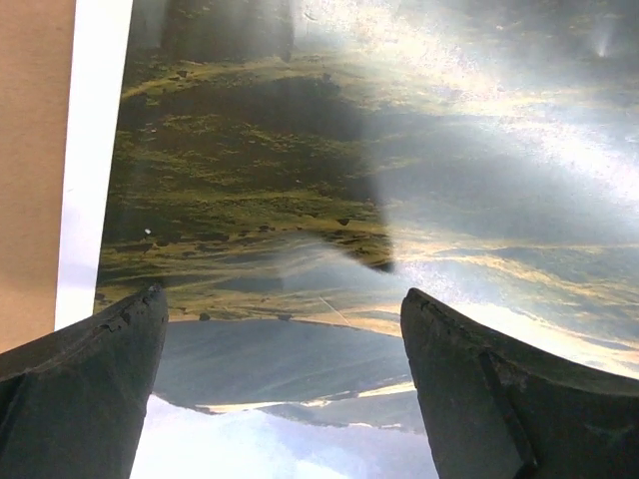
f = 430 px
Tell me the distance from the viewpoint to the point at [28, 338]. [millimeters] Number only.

146

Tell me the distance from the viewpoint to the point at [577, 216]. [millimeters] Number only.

171

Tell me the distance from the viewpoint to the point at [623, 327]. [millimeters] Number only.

217

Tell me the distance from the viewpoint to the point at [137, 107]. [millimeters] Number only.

115

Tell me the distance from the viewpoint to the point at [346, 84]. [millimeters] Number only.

126

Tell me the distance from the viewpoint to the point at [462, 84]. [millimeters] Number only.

133

